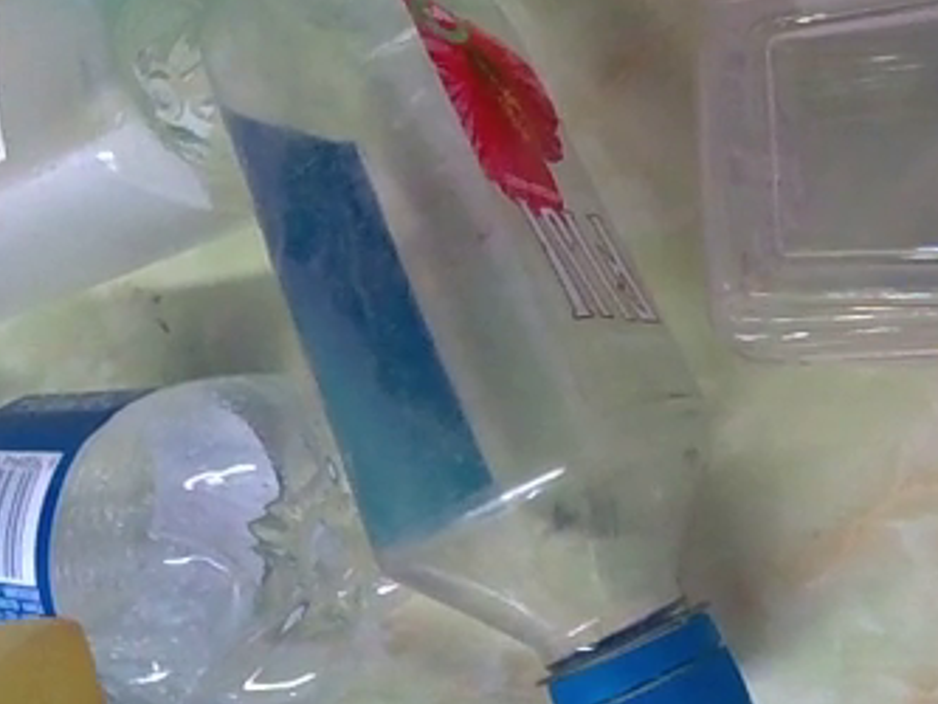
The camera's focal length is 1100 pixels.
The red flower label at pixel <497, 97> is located 12 centimetres from the end effector's fingertips.
